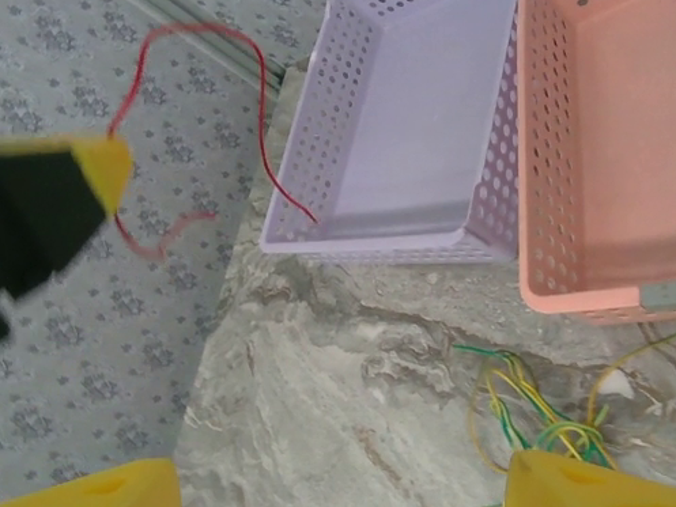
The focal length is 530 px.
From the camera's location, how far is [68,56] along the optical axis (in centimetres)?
67.8

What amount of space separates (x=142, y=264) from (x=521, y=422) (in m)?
0.547

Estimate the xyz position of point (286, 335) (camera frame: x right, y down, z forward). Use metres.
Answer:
(-0.058, 0.092, 0.596)

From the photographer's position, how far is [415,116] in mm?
565

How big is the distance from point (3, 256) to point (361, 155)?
0.438 meters

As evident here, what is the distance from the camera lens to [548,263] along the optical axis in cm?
34.1

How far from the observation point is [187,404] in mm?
762

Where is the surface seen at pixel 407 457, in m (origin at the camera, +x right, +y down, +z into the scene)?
(0.057, 0.167, 0.427)

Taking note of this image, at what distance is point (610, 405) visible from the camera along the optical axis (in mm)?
335

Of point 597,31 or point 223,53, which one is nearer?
point 597,31

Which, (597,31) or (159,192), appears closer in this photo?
(597,31)

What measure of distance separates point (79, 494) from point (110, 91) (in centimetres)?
73.3

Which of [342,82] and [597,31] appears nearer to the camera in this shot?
[597,31]

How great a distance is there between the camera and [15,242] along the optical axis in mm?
220

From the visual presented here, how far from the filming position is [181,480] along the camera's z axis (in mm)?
642

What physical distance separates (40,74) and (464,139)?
51.9 centimetres

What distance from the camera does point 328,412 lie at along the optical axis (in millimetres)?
509

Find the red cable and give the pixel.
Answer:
[260,102]
